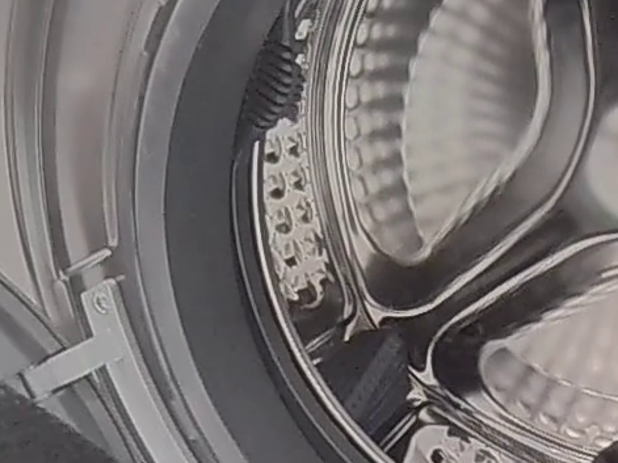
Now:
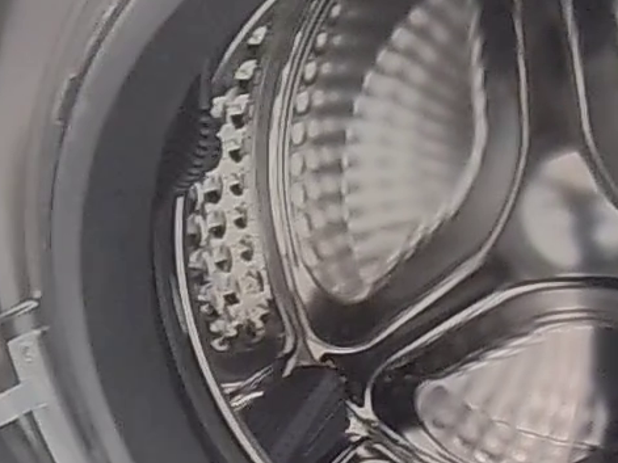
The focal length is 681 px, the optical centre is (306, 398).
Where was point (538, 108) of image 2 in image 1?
[603, 58]
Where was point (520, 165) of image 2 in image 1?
[587, 115]
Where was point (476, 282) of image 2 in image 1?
[542, 237]
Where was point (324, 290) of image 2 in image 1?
[382, 253]
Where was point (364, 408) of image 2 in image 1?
[424, 372]
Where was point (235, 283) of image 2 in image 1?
[294, 247]
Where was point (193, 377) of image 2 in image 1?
[271, 328]
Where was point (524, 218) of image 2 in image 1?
[589, 170]
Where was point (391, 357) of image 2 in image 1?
[454, 318]
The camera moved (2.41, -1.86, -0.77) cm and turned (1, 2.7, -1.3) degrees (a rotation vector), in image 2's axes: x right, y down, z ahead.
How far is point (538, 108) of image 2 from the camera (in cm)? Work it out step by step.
Match in image 1: (603, 58)
Lens distortion: too large to triangulate
Estimated depth ≈ 39.9 cm
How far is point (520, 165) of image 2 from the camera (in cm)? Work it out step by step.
Match in image 1: (587, 115)
Lens distortion: too large to triangulate
Estimated depth ≈ 41.5 cm
